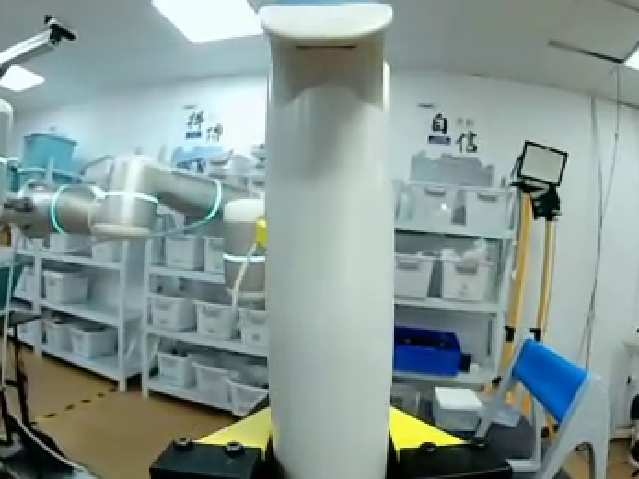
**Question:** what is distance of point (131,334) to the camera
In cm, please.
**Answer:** 281.6 centimetres

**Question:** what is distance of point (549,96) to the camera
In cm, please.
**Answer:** 250.5 centimetres

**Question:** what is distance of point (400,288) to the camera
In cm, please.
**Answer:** 208.7 centimetres

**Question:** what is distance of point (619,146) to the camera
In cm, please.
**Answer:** 235.2 centimetres

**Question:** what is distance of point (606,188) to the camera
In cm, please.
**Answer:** 235.6 centimetres

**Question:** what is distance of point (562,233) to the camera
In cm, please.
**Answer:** 241.8 centimetres

